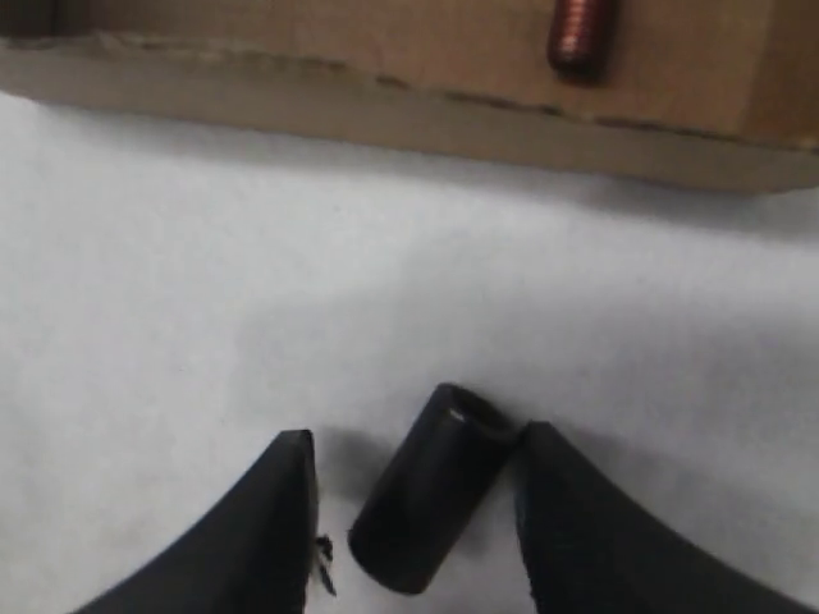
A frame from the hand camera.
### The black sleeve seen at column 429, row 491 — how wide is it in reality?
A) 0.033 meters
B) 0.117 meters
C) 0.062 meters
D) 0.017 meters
D) 0.017 meters

